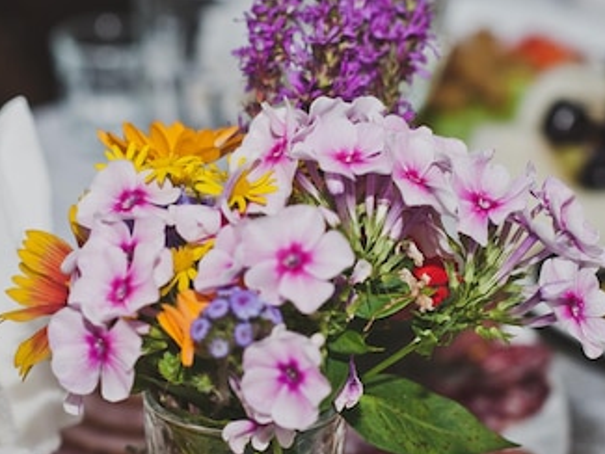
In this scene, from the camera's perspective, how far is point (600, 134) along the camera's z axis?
3.67ft

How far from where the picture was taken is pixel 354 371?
0.55m

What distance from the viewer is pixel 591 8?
1.50m

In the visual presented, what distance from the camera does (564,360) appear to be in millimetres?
958

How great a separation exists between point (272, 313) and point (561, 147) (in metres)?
0.66

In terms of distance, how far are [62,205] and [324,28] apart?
0.57 m

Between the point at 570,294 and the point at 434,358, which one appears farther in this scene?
the point at 434,358

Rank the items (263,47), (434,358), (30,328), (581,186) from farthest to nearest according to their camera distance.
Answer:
(581,186), (434,358), (30,328), (263,47)

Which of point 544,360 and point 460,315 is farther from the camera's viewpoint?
point 544,360

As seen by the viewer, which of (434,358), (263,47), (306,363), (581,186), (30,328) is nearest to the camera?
(306,363)

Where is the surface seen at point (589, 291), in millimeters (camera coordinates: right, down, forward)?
(103, 23, 563)

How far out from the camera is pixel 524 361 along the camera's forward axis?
0.89 m

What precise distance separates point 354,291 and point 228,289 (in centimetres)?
5

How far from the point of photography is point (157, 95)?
3.89 ft

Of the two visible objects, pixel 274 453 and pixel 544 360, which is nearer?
pixel 274 453

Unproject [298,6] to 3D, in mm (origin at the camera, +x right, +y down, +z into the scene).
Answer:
(-1, -83, 585)

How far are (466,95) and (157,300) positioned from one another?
73 centimetres

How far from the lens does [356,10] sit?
0.58 m

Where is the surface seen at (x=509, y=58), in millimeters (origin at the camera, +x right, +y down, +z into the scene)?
(167, -136, 1268)

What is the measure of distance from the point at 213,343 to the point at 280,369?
2 centimetres

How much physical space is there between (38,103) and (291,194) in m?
1.44

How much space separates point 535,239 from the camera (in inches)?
22.0

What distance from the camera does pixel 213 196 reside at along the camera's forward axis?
0.56 m
